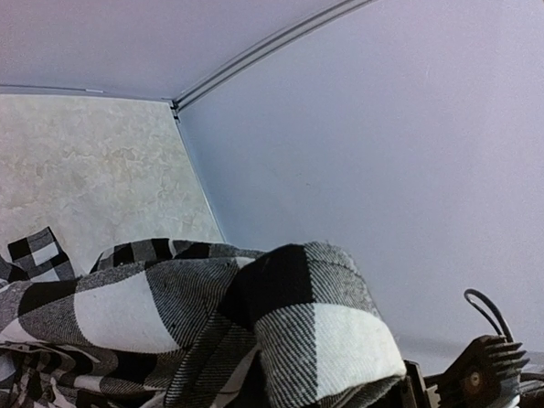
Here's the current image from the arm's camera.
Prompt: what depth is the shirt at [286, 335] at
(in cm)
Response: 7.4 centimeters.

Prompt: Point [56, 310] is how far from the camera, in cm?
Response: I'd estimate 11.7 centimeters.

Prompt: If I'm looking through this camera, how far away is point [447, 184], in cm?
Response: Around 58.5 centimeters.

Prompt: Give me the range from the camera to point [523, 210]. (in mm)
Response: Point [523, 210] sits about 521 millimeters away.

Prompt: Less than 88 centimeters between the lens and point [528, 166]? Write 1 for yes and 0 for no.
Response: 1

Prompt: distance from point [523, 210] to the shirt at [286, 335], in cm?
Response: About 70.0 centimeters, straight-line.

